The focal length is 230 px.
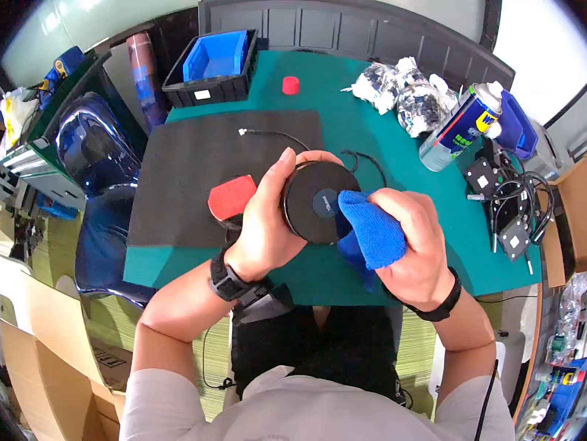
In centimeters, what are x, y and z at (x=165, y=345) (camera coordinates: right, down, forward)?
(-16.7, 15.8, 22.3)

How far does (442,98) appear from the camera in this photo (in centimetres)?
33.3

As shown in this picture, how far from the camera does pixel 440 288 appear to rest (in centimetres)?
19.5

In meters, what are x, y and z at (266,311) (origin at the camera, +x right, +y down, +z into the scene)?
(-0.031, 0.105, 0.246)

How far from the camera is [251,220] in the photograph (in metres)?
0.193

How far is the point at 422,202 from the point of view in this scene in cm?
16.0

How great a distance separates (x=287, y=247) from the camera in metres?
0.223

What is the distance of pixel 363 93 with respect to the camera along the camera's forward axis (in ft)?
1.274

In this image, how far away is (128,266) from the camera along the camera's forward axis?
29.2cm

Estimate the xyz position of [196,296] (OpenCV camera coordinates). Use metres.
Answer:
(-0.109, 0.083, 0.225)

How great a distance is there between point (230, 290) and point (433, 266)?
0.192m

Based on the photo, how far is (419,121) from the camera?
1.145 feet

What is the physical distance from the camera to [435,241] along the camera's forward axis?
0.155 meters
